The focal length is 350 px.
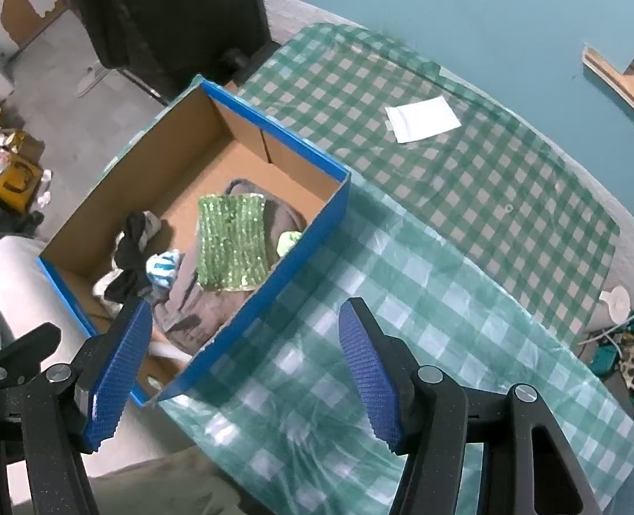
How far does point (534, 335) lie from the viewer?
39.9 cm

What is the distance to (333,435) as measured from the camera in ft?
1.242

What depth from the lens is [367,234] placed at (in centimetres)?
44.0

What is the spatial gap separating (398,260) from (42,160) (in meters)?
1.748

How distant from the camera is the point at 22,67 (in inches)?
60.43

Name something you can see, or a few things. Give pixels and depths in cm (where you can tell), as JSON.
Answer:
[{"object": "blue-rimmed cardboard box", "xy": [306, 240], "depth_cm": 34.9}, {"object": "checked tablecloth", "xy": [460, 246]}, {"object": "blue-striped white sock", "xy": [163, 269], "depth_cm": 38.1}, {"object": "grey garment", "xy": [198, 303], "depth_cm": 36.6}, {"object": "white paper", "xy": [420, 120], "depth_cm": 86.3}, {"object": "sparkly green cloth", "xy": [233, 240], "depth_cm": 36.9}]

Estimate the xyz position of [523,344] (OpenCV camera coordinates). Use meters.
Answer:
(0.274, 0.119, 0.397)

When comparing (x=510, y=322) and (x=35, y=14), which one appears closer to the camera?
(x=510, y=322)

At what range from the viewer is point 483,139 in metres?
0.830

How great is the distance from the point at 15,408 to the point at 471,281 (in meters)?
0.451

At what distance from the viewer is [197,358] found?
30.2 centimetres

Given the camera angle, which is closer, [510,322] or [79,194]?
[510,322]

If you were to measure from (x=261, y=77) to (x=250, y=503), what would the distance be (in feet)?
3.255

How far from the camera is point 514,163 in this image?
819mm

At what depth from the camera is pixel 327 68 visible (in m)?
0.926

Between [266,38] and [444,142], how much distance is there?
85.0cm

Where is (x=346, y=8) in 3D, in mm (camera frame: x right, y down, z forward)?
(124, -725, 859)
